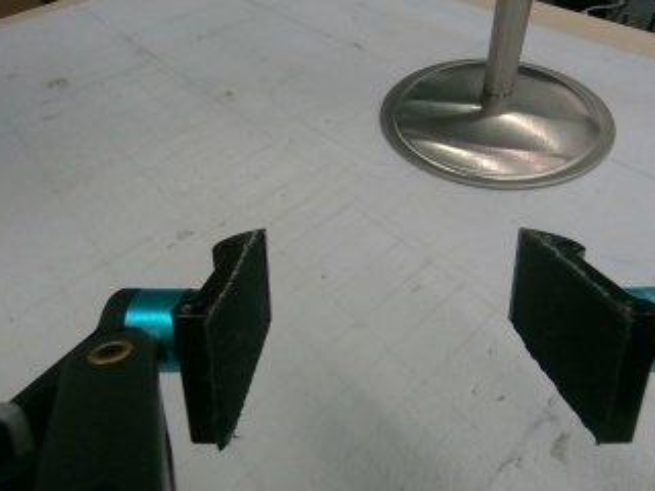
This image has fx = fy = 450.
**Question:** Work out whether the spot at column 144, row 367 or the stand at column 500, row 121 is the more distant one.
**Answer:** the stand at column 500, row 121

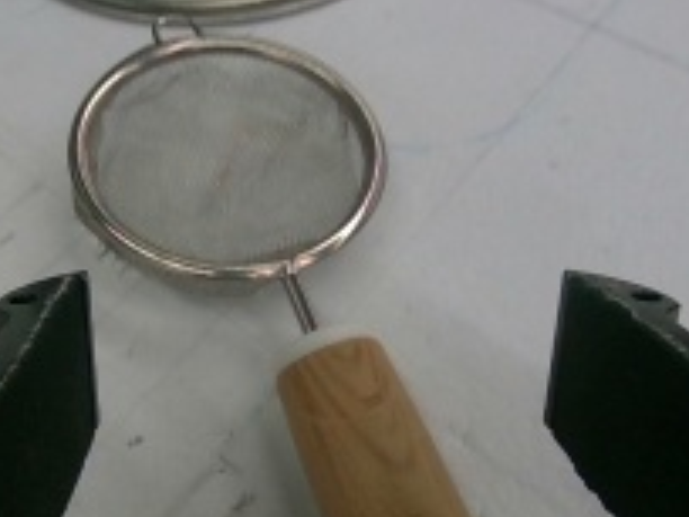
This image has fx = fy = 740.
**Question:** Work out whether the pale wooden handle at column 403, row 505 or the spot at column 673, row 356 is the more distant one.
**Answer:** the pale wooden handle at column 403, row 505

